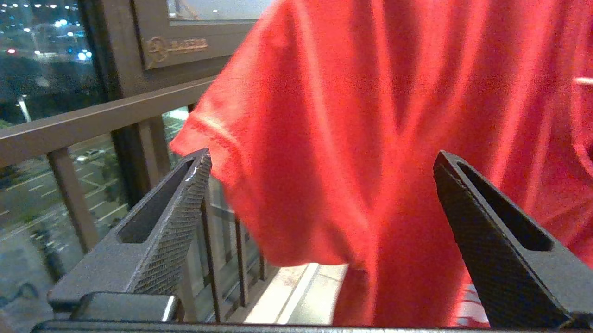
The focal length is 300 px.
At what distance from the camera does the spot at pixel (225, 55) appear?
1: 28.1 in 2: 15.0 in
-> 1: 28.1 in
